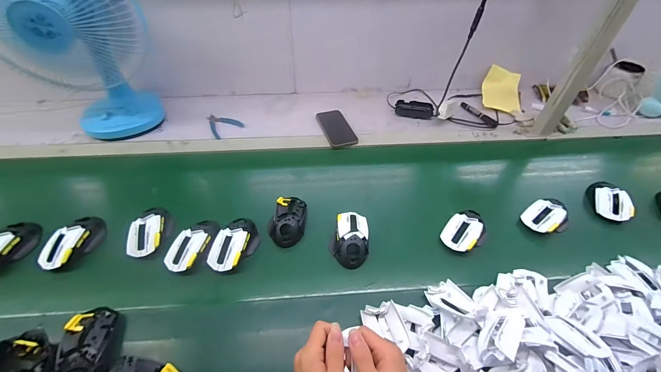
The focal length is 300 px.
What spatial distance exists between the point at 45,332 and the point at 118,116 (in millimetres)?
554

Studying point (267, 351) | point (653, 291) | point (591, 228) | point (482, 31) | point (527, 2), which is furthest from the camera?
point (482, 31)

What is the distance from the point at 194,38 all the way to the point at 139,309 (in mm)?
779

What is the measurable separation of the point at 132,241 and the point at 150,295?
114 mm

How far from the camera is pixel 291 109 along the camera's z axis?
35.79 inches

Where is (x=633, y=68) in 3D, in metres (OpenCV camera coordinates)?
(0.949, -0.369, 0.932)

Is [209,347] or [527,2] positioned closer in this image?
[209,347]

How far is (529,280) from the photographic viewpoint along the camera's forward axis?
0.519 metres

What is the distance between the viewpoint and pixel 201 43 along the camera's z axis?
0.920 meters

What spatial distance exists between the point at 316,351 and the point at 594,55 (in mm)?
859

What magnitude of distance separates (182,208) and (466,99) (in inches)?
33.59

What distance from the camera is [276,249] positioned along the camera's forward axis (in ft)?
1.899

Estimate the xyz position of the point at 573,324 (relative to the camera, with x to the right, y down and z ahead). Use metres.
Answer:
(0.368, 0.210, 0.451)

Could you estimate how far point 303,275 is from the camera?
0.543m

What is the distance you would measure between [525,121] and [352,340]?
810mm

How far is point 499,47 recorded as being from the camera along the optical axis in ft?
3.093

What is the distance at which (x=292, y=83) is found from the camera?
962 millimetres

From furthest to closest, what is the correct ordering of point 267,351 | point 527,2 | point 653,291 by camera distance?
point 527,2 > point 653,291 > point 267,351

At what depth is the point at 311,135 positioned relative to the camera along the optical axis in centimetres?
81.9

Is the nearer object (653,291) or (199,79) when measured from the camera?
(653,291)

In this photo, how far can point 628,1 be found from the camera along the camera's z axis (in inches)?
23.34

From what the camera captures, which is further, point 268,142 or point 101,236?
point 268,142

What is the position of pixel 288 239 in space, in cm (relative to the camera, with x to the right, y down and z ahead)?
(-8.2, 10.5, 58.1)
